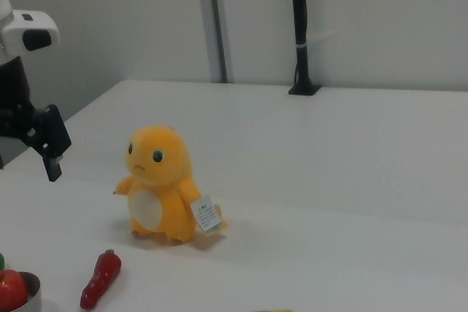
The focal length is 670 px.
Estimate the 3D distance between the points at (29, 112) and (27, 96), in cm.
2.0
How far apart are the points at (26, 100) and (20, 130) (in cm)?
3.9
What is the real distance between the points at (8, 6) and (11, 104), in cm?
11.3
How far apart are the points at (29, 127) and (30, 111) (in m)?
0.02
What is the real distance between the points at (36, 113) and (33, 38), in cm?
9.2
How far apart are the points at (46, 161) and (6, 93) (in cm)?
10.4
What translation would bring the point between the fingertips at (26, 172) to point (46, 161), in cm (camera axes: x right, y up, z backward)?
3.8, 1.1, 4.4
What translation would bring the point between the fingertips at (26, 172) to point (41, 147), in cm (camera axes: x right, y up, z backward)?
3.6, 2.7, 5.9
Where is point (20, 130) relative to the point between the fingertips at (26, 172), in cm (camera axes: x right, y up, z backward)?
1.2, 4.7, 7.0
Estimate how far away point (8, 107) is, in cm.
80.9
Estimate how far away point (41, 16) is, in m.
0.81
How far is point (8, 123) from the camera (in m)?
0.83
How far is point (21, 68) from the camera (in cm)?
81.1
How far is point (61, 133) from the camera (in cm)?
84.9
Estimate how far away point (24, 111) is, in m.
0.83
